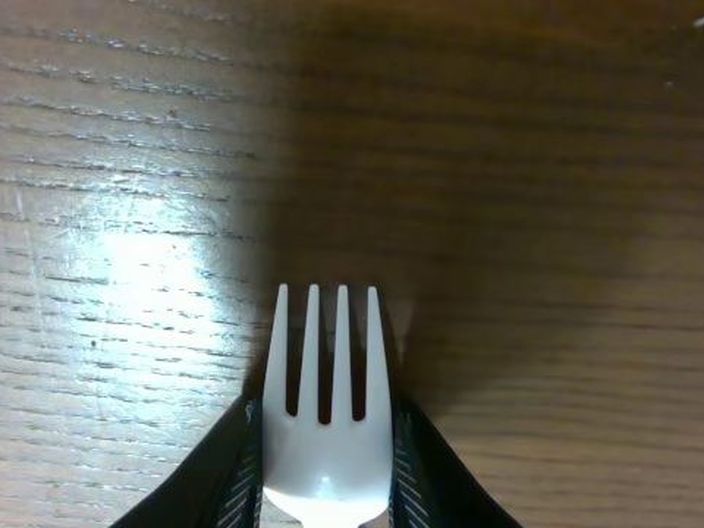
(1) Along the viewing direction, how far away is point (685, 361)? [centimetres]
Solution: Depth: 9.3 cm.
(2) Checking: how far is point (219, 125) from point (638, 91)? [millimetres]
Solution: Straight line: 62 mm.
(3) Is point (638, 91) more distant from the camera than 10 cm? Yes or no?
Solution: no
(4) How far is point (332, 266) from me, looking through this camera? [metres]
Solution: I'd estimate 0.082 m.
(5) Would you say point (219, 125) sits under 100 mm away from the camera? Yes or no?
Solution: yes
